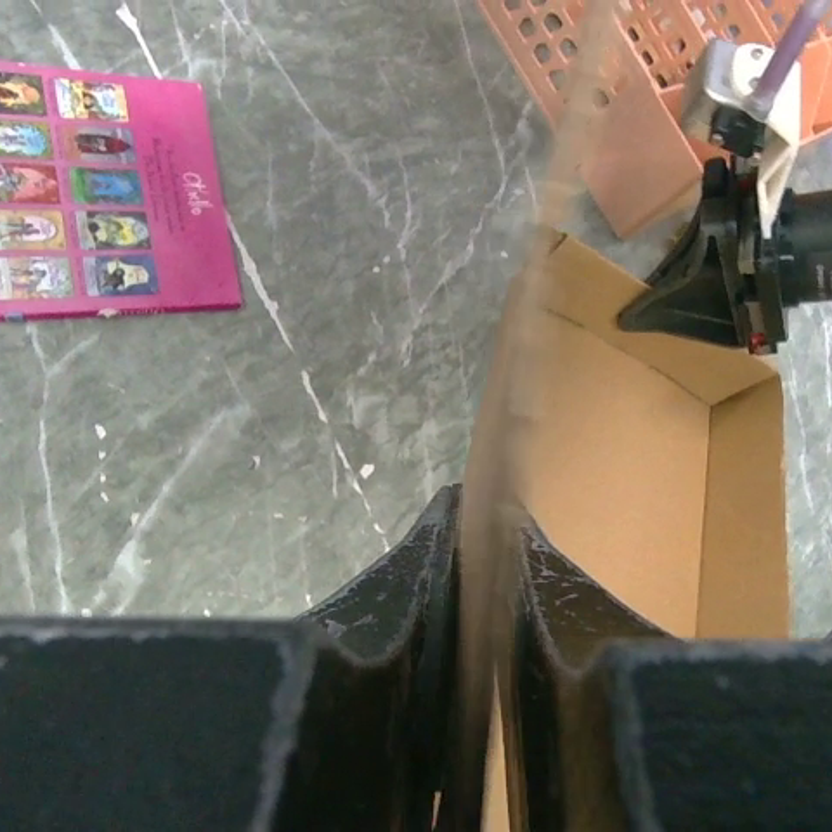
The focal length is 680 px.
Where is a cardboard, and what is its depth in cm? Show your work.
Pixel: (654, 442)
Edges: (526, 437), (782, 437)
Apparent size = 782 - 526 = 256 px
Physical size ≈ 17.1 cm
Distance from the camera = focal length * physical size / apparent size = 680 * 17.1 / 256 = 45.4 cm
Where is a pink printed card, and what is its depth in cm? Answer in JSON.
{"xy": [77, 186], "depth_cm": 32.8}
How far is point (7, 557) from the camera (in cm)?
28.3
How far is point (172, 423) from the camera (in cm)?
32.7
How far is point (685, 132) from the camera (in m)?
0.30
